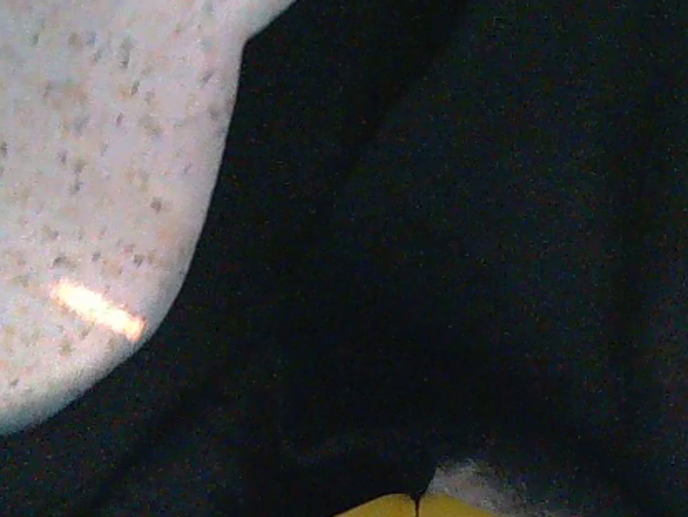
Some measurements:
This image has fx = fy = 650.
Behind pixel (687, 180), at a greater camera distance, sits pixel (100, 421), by 1 inch.
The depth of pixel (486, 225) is 6 inches.
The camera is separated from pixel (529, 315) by 6 inches.
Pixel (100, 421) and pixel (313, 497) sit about 2 inches from each other.
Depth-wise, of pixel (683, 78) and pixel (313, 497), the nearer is pixel (683, 78).
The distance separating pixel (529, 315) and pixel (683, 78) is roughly 2 inches.
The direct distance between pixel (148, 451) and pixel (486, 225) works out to 4 inches.
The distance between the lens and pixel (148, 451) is 6 inches.
